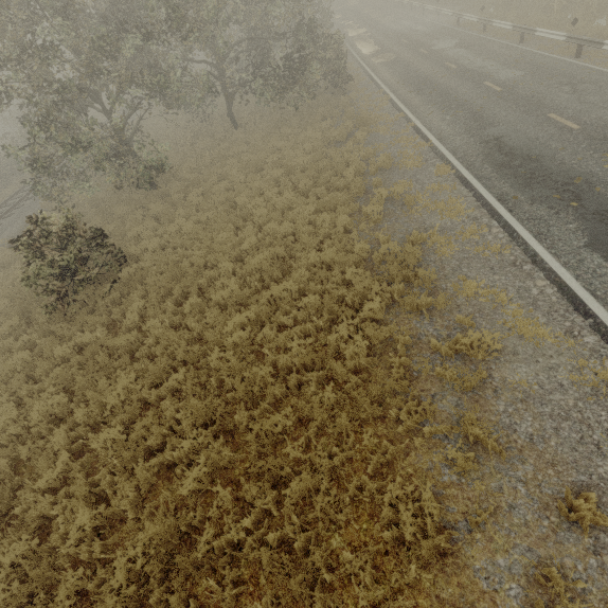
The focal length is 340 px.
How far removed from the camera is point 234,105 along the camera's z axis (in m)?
23.6

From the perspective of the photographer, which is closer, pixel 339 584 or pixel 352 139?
pixel 339 584

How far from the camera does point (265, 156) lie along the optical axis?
15539mm

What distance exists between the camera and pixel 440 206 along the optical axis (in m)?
9.85

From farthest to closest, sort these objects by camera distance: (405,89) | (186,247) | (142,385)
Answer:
(405,89) → (186,247) → (142,385)

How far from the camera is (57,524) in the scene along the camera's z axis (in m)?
6.07

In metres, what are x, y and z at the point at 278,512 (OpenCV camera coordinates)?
(-0.43, 3.35, 5.61)

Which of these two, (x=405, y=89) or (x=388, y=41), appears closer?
(x=405, y=89)

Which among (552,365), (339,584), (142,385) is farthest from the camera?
(142,385)

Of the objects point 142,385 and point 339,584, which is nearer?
point 339,584

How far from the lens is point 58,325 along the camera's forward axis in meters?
10.1

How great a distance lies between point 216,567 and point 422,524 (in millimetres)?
3142

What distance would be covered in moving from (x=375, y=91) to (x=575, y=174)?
45.6 feet

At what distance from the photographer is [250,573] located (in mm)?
5133

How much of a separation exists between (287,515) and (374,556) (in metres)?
1.41

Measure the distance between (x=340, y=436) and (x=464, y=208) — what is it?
7292mm

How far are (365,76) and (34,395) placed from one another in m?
24.7

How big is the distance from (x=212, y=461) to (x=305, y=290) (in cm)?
461

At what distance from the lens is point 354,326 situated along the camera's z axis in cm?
788

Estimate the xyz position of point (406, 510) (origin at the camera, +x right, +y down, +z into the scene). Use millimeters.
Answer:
(1452, 2931, 5014)

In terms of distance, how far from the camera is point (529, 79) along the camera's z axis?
1426cm

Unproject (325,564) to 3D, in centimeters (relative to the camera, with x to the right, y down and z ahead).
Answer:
(30, 366, 495)

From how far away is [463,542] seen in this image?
4715 millimetres
